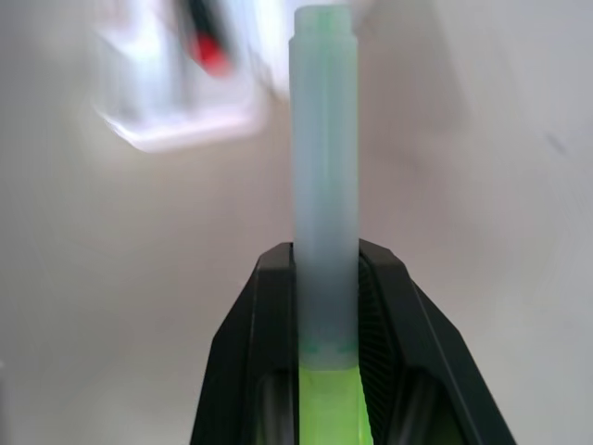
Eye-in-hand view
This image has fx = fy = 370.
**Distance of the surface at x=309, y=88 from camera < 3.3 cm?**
No.

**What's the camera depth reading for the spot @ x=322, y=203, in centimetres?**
8.1 cm.

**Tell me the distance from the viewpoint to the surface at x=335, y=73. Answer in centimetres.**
8.0 cm.

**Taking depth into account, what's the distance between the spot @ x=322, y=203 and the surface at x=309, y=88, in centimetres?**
2.6 cm.

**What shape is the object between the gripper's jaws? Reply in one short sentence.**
It is long and thin, like a stick or tube.

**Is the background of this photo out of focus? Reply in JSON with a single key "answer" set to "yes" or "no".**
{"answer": "yes"}

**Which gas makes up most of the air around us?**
Nitrogen

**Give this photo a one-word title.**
Gripped

